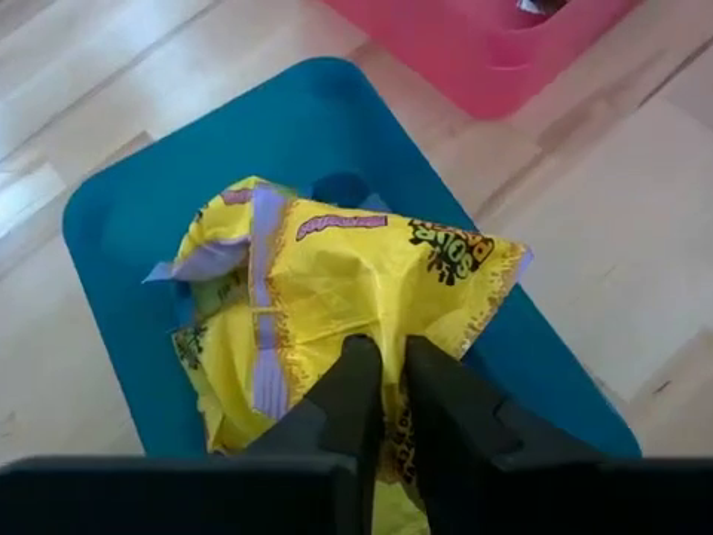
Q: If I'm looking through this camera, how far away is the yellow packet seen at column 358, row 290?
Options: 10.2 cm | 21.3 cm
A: 10.2 cm
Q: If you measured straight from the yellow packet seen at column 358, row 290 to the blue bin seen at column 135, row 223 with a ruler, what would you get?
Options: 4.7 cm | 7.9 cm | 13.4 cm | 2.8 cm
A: 13.4 cm
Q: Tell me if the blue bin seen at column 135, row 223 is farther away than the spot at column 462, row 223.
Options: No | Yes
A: Yes
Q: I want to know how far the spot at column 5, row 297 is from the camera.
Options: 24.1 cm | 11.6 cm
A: 24.1 cm
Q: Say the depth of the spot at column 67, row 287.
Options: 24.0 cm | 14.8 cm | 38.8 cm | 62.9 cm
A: 24.0 cm
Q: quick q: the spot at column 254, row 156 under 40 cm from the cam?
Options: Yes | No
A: Yes
